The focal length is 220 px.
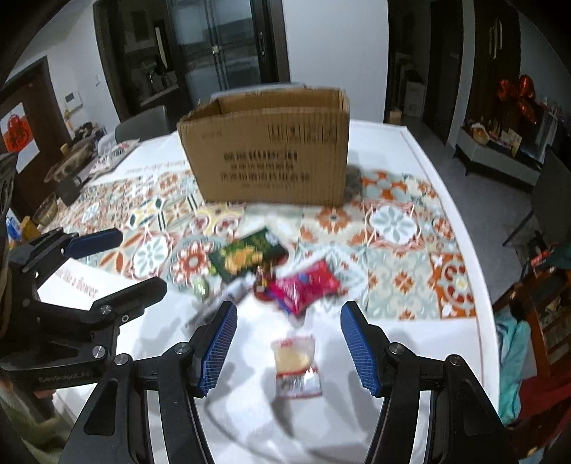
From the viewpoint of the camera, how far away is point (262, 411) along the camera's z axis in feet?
0.548

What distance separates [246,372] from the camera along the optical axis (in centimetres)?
19.3

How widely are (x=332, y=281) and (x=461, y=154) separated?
2.560 meters

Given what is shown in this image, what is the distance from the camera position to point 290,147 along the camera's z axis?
25.5 centimetres

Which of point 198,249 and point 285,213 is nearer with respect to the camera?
point 198,249

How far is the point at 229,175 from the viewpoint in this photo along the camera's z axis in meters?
0.306

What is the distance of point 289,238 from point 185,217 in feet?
0.630

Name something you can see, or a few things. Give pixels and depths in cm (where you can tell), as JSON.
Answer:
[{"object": "green packet", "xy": [248, 255], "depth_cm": 25.8}, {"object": "printed bag", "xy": [114, 153], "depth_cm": 58.2}, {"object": "red-pink packet", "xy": [303, 285], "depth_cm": 22.1}, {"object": "clear-wrapped yellow cake", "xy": [296, 360]}, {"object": "open cardboard box", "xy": [271, 150], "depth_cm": 26.2}]

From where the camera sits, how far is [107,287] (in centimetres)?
26.9

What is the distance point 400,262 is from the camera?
25.7cm

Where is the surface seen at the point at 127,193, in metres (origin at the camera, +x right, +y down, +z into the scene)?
(-0.416, -0.134, 0.443)

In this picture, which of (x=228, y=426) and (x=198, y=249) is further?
(x=198, y=249)

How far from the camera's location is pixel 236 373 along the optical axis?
193 millimetres

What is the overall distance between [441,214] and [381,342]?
1.072ft

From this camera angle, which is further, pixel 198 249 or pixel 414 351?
pixel 198 249

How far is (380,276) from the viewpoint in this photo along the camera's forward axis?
0.815 feet

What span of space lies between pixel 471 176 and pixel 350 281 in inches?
92.16

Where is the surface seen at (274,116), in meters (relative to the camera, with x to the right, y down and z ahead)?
(-0.016, -0.150, 0.223)
